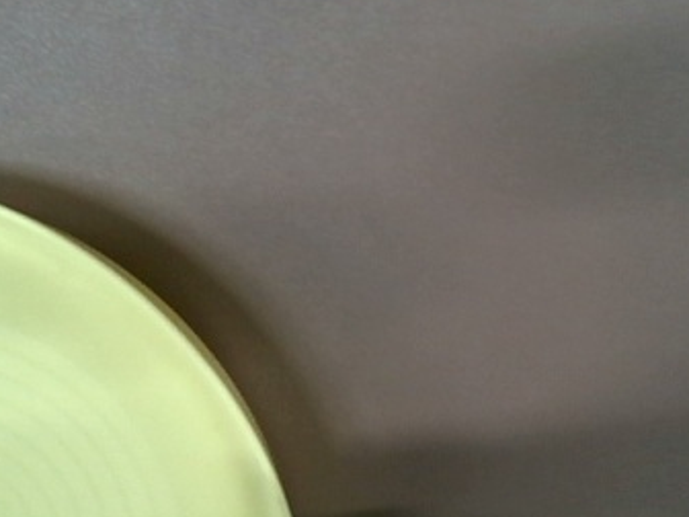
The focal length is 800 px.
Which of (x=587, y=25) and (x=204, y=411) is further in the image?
(x=204, y=411)

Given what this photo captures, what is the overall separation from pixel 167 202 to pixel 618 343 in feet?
0.33

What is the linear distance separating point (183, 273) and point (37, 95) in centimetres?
4.8

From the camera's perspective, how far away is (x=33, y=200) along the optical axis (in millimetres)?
177

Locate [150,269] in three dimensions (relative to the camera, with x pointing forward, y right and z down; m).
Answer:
(0.177, -0.043, 0.003)

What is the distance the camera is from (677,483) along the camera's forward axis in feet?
0.55

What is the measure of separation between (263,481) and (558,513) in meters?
0.07

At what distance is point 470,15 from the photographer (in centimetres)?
15.3

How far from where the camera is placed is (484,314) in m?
0.17

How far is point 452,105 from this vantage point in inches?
6.19

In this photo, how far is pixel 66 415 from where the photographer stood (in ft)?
0.61

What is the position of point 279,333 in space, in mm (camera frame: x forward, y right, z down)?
(175, -14, 17)

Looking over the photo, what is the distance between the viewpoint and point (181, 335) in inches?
6.33

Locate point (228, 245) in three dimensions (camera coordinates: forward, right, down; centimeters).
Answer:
(17.2, -2.5, -0.3)

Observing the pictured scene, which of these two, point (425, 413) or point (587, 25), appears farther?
point (425, 413)

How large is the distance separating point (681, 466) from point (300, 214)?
0.10m

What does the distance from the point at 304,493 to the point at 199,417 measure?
0.03 m

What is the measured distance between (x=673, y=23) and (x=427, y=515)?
4.55 inches

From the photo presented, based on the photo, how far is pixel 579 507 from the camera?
17.4 centimetres

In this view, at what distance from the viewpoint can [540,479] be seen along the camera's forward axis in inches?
6.83
